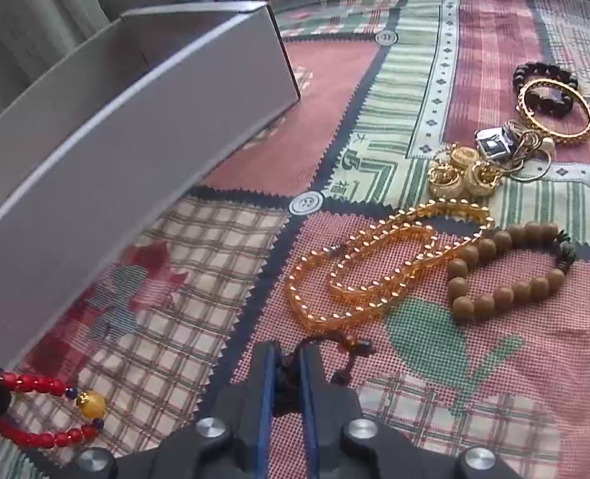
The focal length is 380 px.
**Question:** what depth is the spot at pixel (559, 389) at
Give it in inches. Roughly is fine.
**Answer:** 6 in.

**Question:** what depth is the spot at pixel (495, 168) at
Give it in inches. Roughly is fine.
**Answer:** 9 in.

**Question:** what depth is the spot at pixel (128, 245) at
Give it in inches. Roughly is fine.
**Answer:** 11 in.

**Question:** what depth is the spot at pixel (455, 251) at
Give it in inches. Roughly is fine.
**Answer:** 8 in.

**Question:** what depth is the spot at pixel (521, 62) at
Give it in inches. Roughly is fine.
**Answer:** 12 in.

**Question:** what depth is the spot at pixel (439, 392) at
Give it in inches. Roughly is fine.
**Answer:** 7 in.

